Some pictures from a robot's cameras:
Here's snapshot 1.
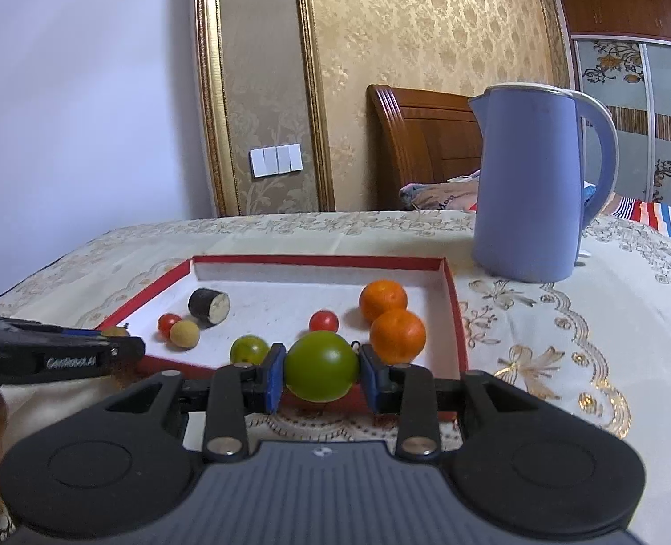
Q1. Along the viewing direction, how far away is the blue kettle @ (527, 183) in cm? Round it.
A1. 32

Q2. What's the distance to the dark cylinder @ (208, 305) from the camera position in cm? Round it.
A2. 30

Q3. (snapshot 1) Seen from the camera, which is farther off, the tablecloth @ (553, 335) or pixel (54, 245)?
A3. pixel (54, 245)

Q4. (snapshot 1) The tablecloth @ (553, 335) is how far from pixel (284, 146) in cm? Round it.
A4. 97

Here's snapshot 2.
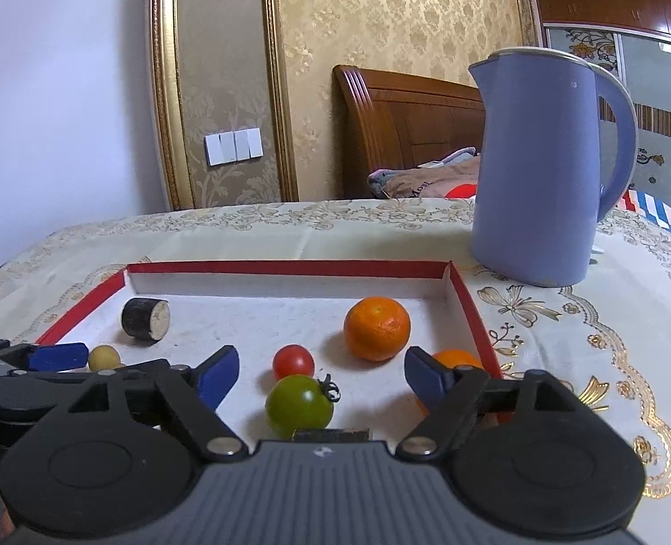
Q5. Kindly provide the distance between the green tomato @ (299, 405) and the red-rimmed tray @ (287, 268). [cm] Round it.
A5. 15

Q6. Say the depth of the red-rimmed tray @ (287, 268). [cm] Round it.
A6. 28

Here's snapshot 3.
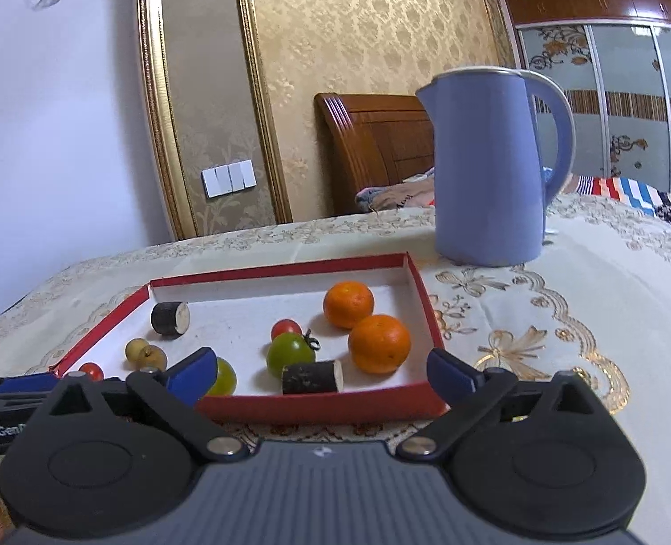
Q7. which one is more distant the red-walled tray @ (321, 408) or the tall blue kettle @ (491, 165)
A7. tall blue kettle

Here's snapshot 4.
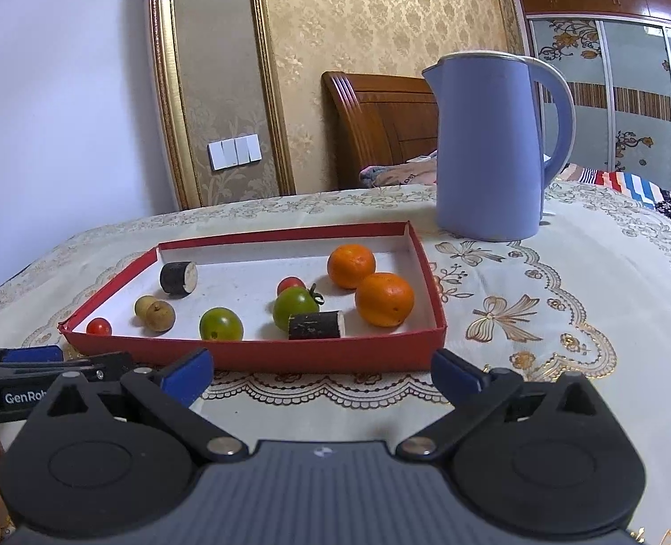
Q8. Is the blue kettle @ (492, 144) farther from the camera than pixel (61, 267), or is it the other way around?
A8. pixel (61, 267)

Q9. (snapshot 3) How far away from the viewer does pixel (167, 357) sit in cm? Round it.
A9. 27

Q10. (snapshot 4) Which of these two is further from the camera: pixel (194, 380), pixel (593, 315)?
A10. pixel (593, 315)

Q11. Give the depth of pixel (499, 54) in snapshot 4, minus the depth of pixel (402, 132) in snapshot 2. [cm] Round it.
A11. -92

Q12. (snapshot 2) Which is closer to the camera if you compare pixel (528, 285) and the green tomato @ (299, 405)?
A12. green tomato @ (299, 405)

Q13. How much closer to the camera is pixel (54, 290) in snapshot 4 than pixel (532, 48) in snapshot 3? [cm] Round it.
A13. 200

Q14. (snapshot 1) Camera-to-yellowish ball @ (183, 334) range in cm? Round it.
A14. 27

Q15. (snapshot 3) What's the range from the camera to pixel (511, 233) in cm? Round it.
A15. 34

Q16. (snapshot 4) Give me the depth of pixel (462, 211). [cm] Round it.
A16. 38

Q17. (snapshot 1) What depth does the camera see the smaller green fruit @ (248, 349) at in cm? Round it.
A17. 23

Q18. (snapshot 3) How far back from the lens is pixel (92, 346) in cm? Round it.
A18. 27

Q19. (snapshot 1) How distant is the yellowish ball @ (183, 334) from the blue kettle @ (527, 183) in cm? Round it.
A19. 39

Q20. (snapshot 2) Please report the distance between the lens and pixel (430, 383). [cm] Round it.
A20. 11

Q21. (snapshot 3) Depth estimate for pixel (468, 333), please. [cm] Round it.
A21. 25

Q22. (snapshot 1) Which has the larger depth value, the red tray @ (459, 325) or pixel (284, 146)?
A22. pixel (284, 146)

